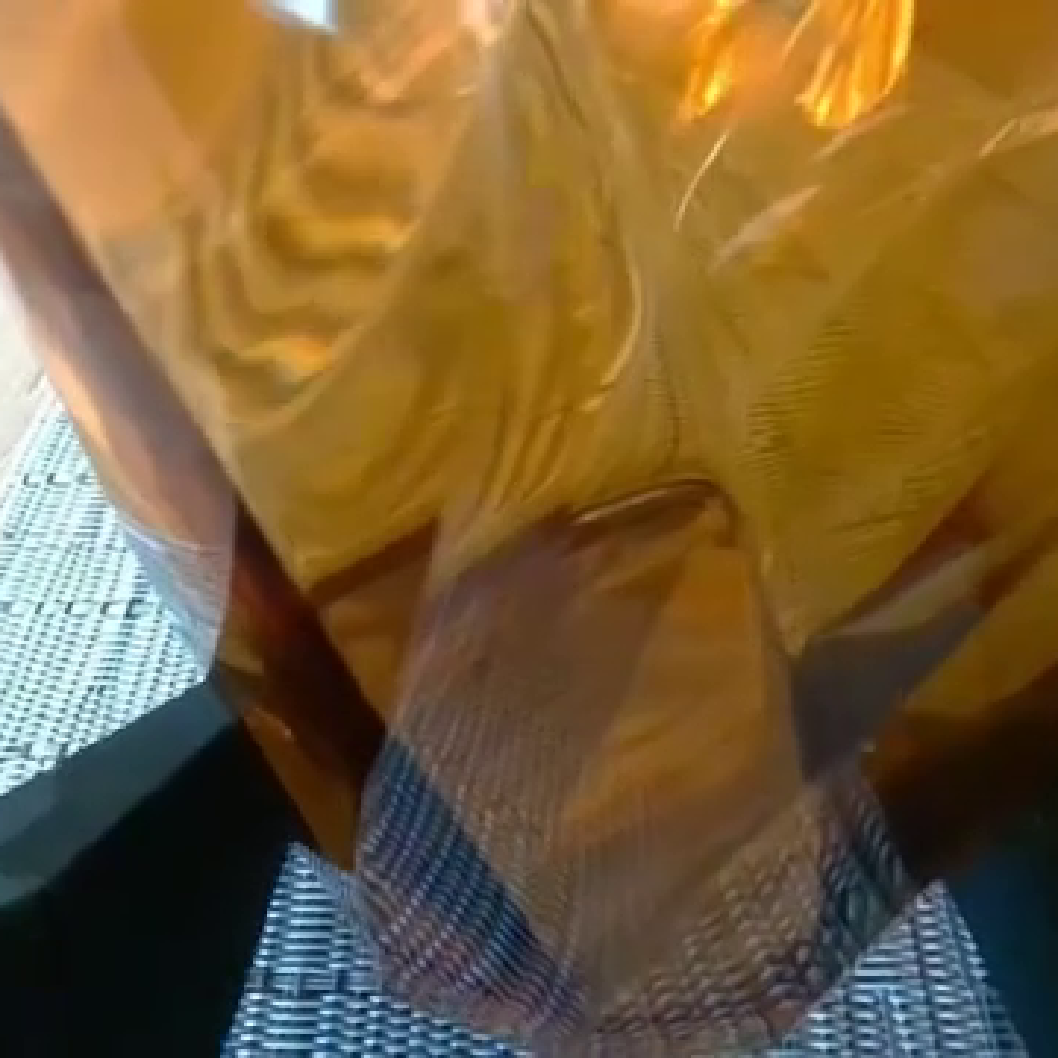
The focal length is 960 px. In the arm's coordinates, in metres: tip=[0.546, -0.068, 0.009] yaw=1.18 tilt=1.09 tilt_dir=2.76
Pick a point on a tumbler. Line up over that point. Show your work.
Tumbler: pixel (674, 468)
Going straight down, the gripper lands at: (621, 704)
Error right in the picture ≈ 0.000 m
Error up in the picture ≈ -0.016 m (measured parallel to the ground, though from here the point appears above the landing spot)
Picture right, in the arm's axes = (cos(yaw), sin(yaw)) = (cos(1.18), sin(1.18)) = (0.381, 0.925)
Picture up, in the arm's axes = (-sin(yaw), cos(yaw)) = (-0.925, 0.381)
Move = error right × picture right + error up × picture up = 0.000 × (0.381, 0.925) + (-0.016) × (-0.925, 0.381) = (0.015, -0.006) m
New position = tip + move = (0.546, -0.068) + (0.015, -0.006) = (0.561, -0.074) m
Distance to move = √(0.015² + (-0.006)²) = 0.016 m
Lined up already (within 0.02 m)? 0.016 < 0.02, so yes
